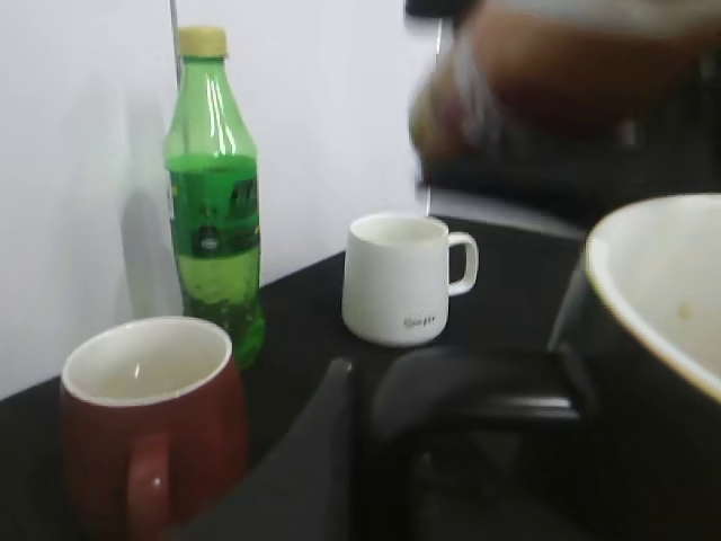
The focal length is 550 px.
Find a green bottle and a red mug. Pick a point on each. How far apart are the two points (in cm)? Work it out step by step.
Green bottle: pixel (213, 191), depth ≈ 36.2 cm
Red mug: pixel (152, 410), depth ≈ 24.7 cm
Offset in the image plane ≈ 11.0 cm
Depth offset = 36.2 - 24.7 = 11.5 cm
Total distance = sqrt(offset in the image plane^2 + depth offset^2) = sqrt(11.0^2 + 11.5^2) = 15.9 cm
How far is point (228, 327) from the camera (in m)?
0.404
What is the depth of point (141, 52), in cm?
41.4
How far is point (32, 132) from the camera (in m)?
0.362
